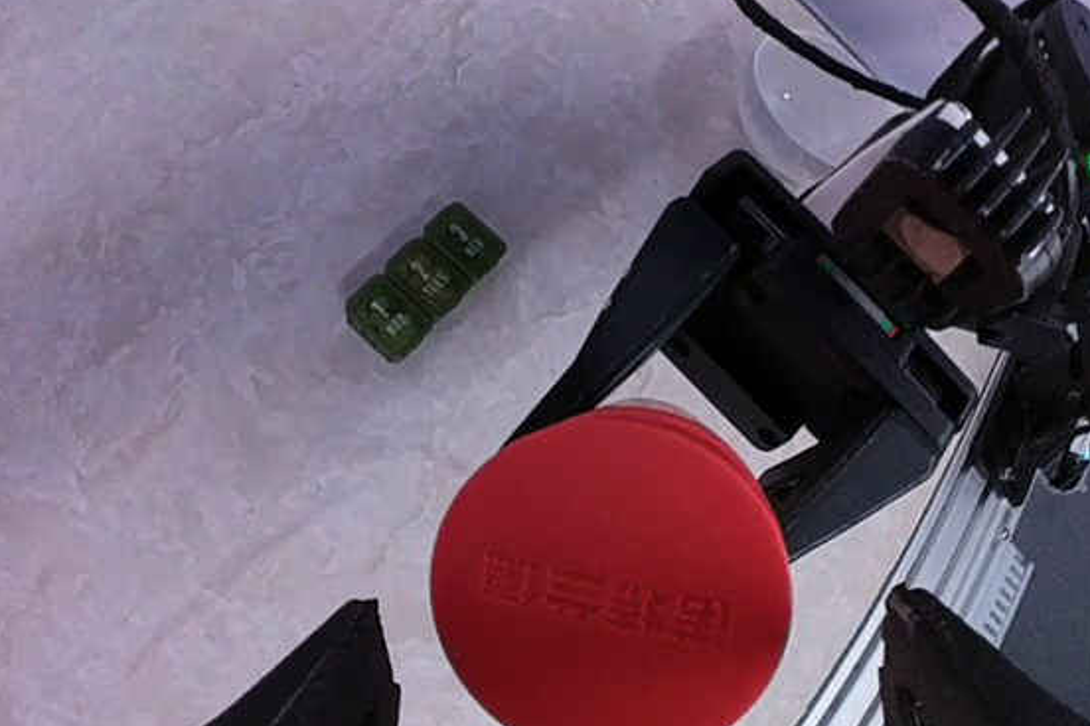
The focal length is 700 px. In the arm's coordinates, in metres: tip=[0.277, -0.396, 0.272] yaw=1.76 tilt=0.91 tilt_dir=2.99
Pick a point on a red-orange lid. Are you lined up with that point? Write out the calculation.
Red-orange lid: at (615, 584)
Where the gripper would land if lowered vertically: (637, 635)
Error right in the picture ≈ -0.007 m
Error up in the picture ≈ 0.008 m
Picture right, in the arm's axes = (cos(yaw), sin(yaw)) = (cos(1.76), sin(1.76)) = (-0.188, 0.982)
Picture up, in the arm's axes = (-sin(yaw), cos(yaw)) = (-0.982, -0.188)
Move = error right × picture right + error up × picture up = -0.007 × (-0.188, 0.982) + 0.008 × (-0.982, -0.188) = (-0.007, -0.008) m
Target = tip + move = (0.277, -0.396) + (-0.007, -0.008) = (0.270, -0.404) m
Length of the move = √((-0.007)² + (-0.008)²) = 0.011 m
Lined up (within 0.02 m)? 0.011 < 0.02, so yes
